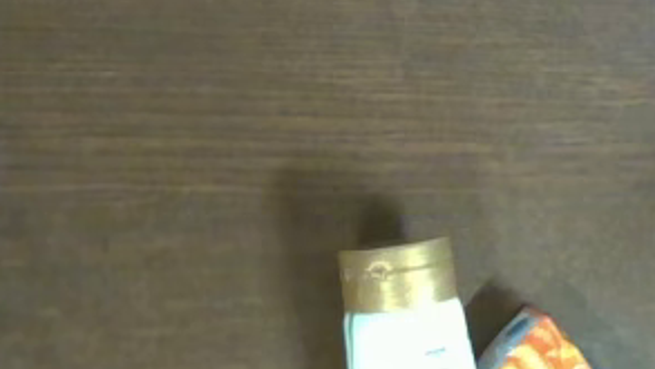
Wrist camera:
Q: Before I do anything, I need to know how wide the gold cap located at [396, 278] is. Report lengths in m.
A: Something like 0.024 m.
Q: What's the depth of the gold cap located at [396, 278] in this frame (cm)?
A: Close to 28.8 cm.
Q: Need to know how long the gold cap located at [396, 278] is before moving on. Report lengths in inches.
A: Roughly 1.8 in.
